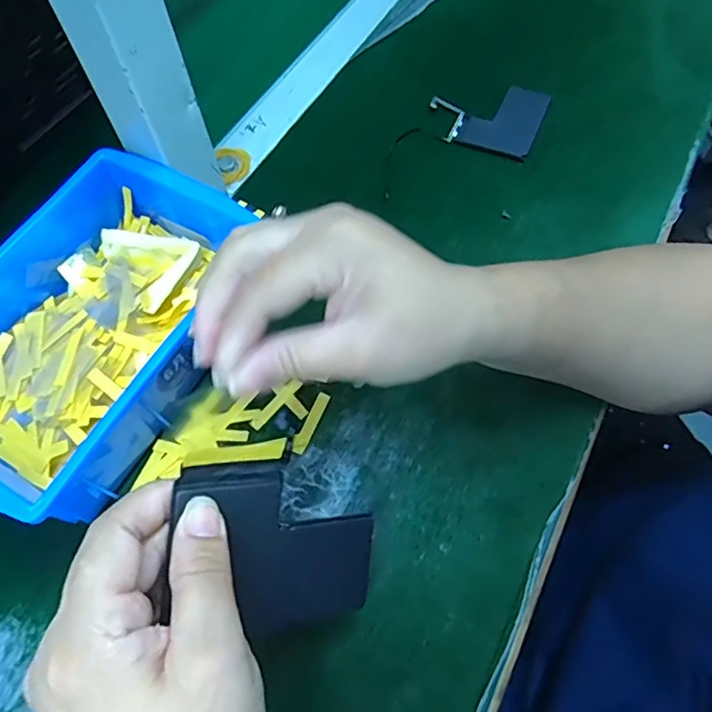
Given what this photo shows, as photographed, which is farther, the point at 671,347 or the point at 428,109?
the point at 428,109

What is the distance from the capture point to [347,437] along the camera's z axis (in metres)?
0.34

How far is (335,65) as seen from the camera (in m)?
0.48

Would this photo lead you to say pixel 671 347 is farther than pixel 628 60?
No

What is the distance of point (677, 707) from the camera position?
0.21 meters

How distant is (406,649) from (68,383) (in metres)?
0.23

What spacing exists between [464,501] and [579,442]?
7.7cm

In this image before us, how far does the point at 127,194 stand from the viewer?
0.38m

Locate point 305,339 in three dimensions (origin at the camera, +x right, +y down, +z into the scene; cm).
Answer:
(-1.9, -0.6, 21.3)

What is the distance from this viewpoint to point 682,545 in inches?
9.82

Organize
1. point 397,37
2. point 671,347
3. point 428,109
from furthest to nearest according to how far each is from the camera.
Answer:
point 397,37 → point 428,109 → point 671,347

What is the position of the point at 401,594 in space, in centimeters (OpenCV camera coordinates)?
(2.3, 12.2, 29.6)

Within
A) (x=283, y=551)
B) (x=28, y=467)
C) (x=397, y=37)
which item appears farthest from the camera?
(x=397, y=37)

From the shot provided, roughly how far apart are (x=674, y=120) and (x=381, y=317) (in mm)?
391

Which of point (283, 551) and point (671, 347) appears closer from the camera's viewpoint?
point (283, 551)

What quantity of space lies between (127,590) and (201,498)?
0.04m

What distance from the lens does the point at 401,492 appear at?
32.0 cm

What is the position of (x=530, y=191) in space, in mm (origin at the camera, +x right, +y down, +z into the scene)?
(131, -124, 413)

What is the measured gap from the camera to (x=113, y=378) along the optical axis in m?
0.33

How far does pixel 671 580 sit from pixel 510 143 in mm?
323

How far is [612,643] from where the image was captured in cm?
25.0

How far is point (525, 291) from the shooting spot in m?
0.24

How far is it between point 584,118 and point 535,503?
31.4cm
